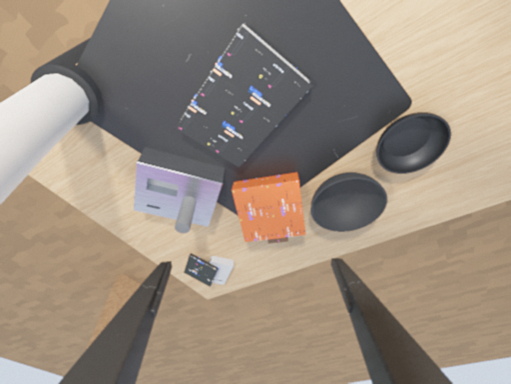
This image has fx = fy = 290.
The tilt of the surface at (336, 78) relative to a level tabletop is 0°.
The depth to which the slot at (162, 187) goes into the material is 17 millimeters.
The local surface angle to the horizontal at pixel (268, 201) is 14°.
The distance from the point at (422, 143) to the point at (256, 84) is 295 millimeters.
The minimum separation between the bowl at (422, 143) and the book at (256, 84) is 137 millimeters.
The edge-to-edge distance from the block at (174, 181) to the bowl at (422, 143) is 256 millimeters.
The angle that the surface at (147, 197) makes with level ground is 0°.
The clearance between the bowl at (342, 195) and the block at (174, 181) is 160 millimeters.
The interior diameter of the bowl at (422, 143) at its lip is 103 millimeters.
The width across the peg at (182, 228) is 25 millimeters.
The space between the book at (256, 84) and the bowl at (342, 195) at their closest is 130 millimeters.
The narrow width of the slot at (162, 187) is 28 millimeters.
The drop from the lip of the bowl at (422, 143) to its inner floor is 25 millimeters.
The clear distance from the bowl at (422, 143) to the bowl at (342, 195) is 22 millimeters.
